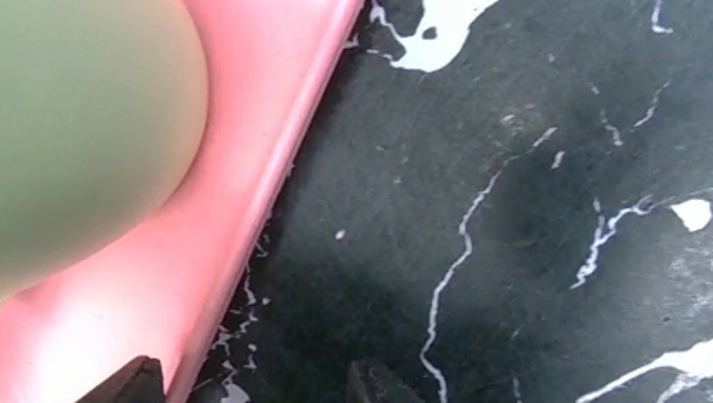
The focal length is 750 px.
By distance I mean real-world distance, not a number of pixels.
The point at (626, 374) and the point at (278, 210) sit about 7.4 cm from each other.
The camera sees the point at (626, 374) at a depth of 13.8 cm.
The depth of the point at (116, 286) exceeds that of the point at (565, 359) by 2.4 cm.
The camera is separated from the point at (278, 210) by 15.5 cm.
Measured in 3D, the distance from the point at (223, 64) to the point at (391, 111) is 3.6 cm.
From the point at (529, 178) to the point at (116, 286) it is 9.2 cm.
